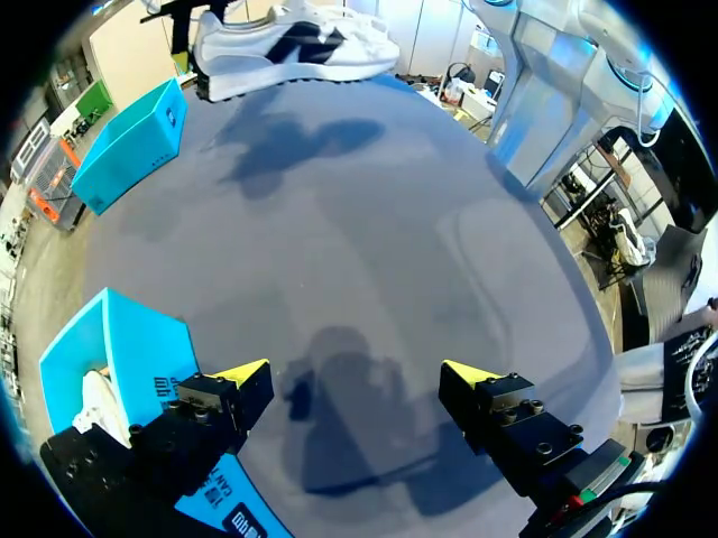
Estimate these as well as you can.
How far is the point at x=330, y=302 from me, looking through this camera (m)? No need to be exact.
0.28 m

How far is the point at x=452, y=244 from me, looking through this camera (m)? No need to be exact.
0.31 m

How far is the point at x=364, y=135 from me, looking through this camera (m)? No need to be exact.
0.40 m

